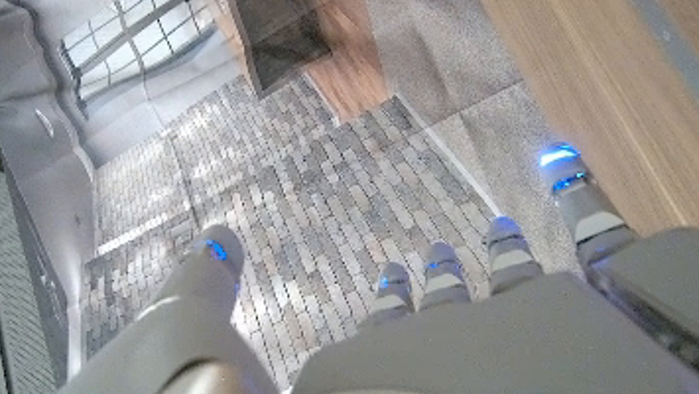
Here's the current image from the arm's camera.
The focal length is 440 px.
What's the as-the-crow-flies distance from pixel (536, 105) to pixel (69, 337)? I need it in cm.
Roughly 77.0 centimetres.
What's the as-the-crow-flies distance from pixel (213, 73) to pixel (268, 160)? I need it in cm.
Roughly 15.6 centimetres.
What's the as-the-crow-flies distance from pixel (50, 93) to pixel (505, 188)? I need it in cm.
Roughly 76.2 centimetres.
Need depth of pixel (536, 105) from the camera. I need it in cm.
Roughly 53.0 centimetres.
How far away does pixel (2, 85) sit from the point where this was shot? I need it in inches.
Roughly 31.1 inches.
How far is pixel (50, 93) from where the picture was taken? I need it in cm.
Roughly 74.1 centimetres.
